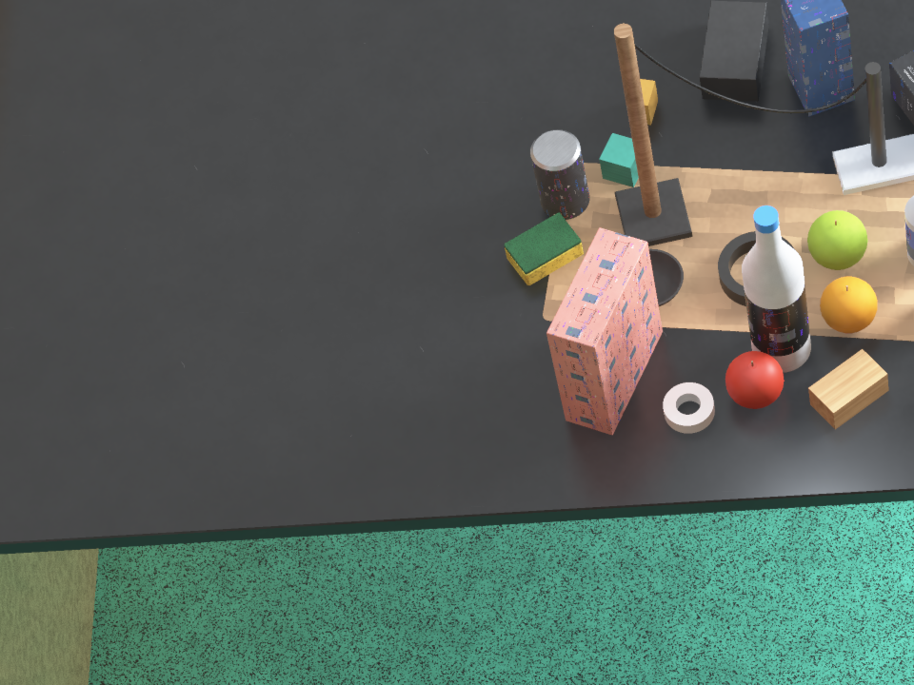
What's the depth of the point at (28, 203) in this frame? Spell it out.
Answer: sixteen feet
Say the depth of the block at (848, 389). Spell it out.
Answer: fifteen feet
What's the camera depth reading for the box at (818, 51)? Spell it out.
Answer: fifteen feet
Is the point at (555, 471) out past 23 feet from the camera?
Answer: no
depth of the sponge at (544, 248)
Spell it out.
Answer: fifteen feet
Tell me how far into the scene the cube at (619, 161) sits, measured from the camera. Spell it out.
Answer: fifteen feet
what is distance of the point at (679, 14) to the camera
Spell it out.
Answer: sixteen feet
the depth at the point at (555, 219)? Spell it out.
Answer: fifteen feet
